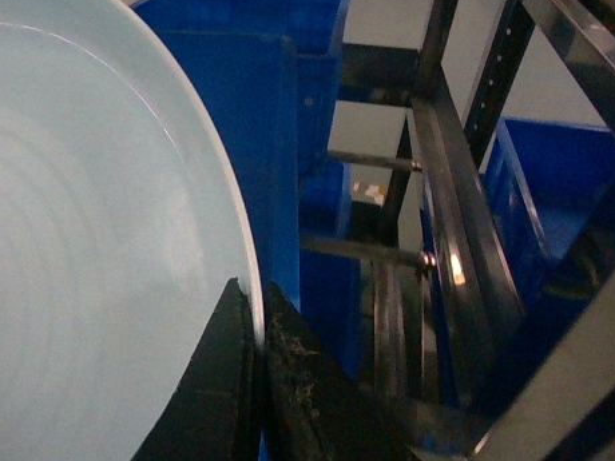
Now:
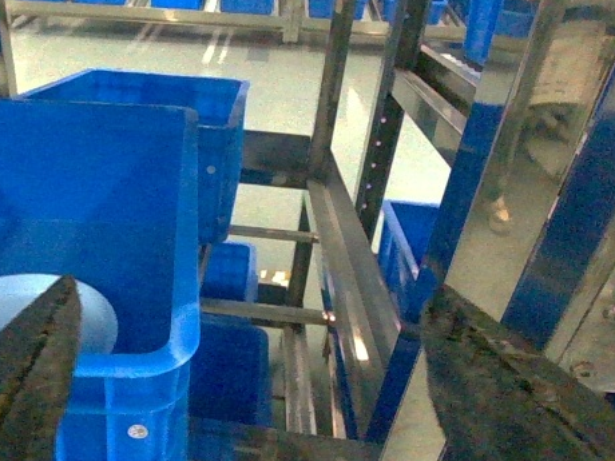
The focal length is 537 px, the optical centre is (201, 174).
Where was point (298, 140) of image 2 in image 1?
[404, 55]
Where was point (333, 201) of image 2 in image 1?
[440, 125]
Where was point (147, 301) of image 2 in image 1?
hidden
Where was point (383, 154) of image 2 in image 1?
[503, 71]
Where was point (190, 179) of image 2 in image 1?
[290, 130]
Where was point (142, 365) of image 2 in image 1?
hidden
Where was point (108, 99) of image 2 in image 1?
[199, 11]
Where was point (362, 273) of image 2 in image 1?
[471, 216]
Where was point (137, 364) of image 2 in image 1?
hidden
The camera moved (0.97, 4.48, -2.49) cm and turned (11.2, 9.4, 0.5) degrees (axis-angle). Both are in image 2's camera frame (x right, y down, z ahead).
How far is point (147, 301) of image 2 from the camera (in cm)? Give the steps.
In image 1: hidden, so can't triangulate
Depth ≈ 57.2 cm
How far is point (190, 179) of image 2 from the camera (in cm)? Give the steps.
In image 1: (290, 130)
Lens distortion: small
With the camera's turn undone = (290, 130) rotated by (-11.2, -9.4, -0.5) degrees = (201, 235)
Shift in y = 235 − 179 = 56 px
Pixels from centre = 235 − 174 = 61 px
Depth = (focal length × move down − pixels from centre × move ahead) ÷ shift = (537 × 4.48 − 61 × (-2.49)) ÷ 56 = (2405.76 − (-151.89)) ÷ 56 = 2557.65 ÷ 56 = 45.7 cm
